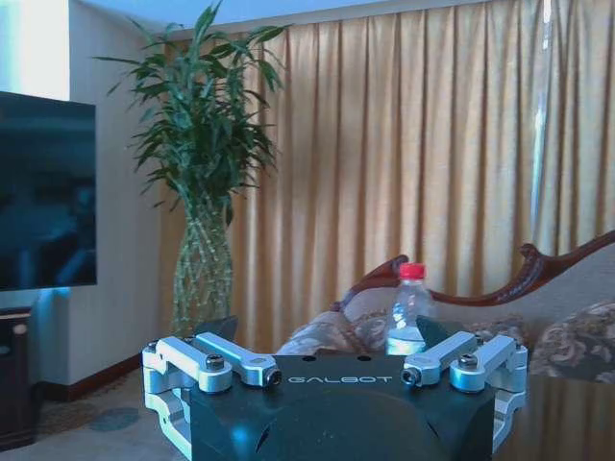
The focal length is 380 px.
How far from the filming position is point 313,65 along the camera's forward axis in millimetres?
2511

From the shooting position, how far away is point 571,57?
2109mm

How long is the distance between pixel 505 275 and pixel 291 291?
1.340 m

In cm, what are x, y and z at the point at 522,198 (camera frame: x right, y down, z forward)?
(123.3, -21.7, 217.9)

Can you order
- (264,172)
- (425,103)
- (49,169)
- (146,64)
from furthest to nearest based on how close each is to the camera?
(264,172) → (425,103) → (146,64) → (49,169)

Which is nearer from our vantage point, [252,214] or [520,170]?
[520,170]

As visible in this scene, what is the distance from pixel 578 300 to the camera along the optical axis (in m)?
1.582

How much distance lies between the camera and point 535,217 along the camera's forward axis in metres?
2.159

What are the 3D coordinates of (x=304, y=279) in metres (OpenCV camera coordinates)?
(-0.036, 0.305, 2.606)

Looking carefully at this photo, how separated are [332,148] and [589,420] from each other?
217.1 centimetres

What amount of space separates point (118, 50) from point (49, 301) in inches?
63.64

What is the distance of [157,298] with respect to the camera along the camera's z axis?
112.84 inches

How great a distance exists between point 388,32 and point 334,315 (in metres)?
1.791

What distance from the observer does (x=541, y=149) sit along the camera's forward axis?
2.142 m

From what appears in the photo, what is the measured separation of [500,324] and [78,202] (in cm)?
209.1

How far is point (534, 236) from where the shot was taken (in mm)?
2161

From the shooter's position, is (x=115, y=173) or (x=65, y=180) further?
(x=115, y=173)

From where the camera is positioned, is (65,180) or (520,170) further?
(520,170)

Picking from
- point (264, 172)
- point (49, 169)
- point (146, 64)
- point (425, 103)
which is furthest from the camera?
point (264, 172)

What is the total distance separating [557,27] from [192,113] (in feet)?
6.785

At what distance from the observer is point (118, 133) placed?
96.56 inches

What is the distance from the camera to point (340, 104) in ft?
8.105

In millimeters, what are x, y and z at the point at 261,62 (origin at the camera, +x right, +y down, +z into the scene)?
(-267, -972, 2116)
